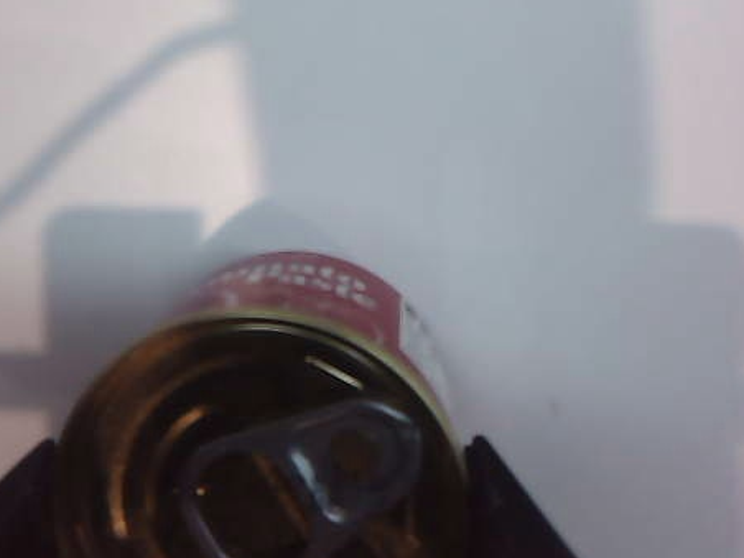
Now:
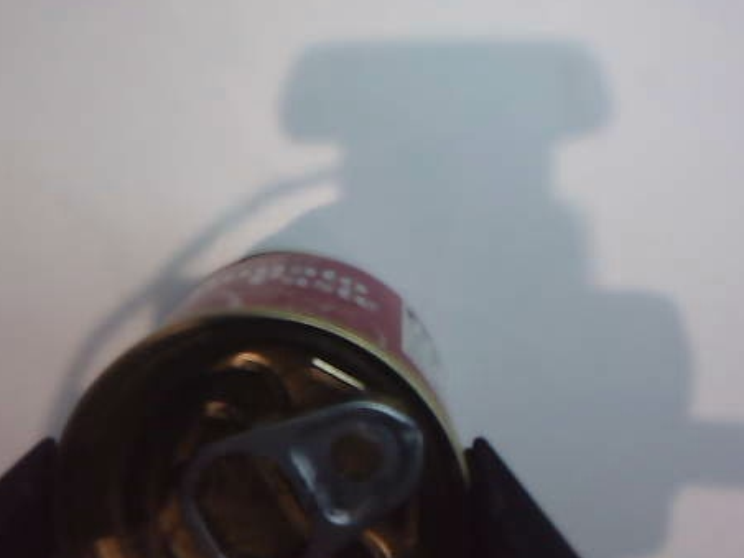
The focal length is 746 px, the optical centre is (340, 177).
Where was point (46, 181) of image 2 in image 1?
out of view
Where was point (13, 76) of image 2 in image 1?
out of view
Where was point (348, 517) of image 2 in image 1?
moved
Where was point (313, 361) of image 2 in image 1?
moved
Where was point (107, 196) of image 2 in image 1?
out of view
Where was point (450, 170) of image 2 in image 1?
out of view
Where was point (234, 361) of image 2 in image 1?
moved
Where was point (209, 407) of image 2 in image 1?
moved
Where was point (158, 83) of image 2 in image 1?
out of view
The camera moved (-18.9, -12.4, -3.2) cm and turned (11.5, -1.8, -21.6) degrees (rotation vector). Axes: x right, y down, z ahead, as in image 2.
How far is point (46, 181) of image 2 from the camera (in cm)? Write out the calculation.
Match in image 1: out of view, so can't triangulate
Depth by eye ≈ 20.0 cm
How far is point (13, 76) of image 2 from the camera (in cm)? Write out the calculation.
Match in image 1: out of view, so can't triangulate
Depth by eye ≈ 20.4 cm
